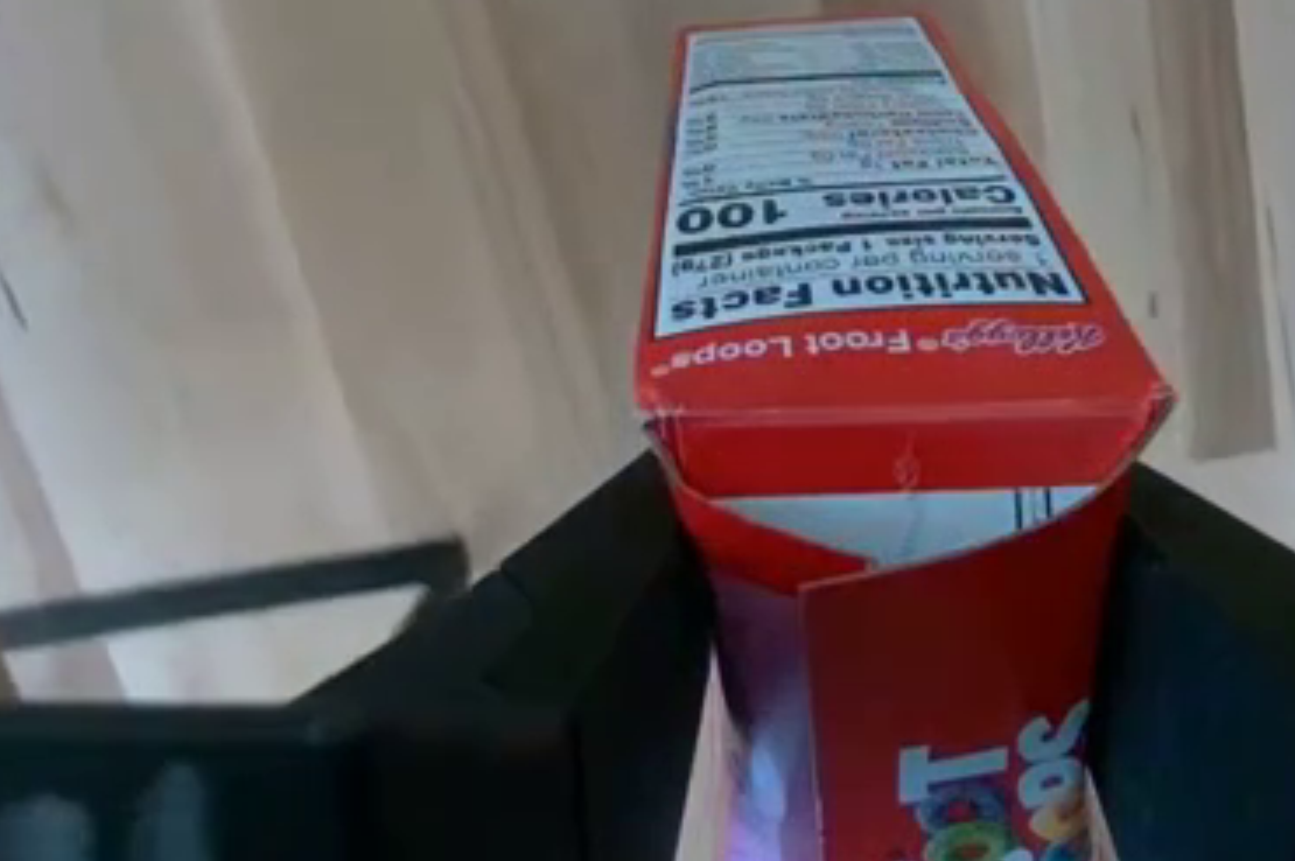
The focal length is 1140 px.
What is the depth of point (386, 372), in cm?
27.9
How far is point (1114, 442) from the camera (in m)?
0.081
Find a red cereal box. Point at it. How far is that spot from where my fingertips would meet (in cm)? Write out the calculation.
Where the fingertips would meet: at (892, 483), depth ~ 11.0 cm
Red cereal box: at (908, 397), depth ~ 8.0 cm
Ahead = object depth - fingertip depth = 8.0 - 11.0 = -3.0 cm
Right of the fingertips ~ -0.2 cm
Down from the fingertips ~ -1.1 cm
Straight-line distance = sqrt(ahead**2 + right**2 + down**2) = sqrt((-3.0)**2 + (-0.2)**2 + (-1.1)**2) = 3.2 cm
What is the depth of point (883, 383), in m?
0.082
